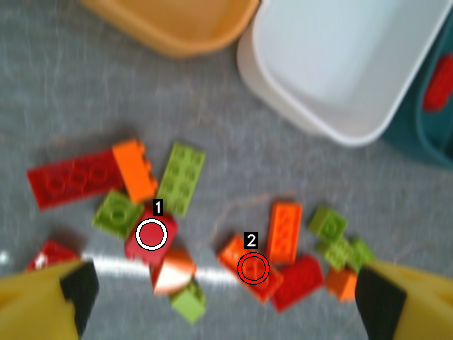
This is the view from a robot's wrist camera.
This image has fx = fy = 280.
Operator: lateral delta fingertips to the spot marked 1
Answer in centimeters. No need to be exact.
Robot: Looks like 6 cm left.
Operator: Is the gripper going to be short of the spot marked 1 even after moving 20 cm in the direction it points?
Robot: Nope
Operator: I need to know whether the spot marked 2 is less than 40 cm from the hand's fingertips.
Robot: Yep
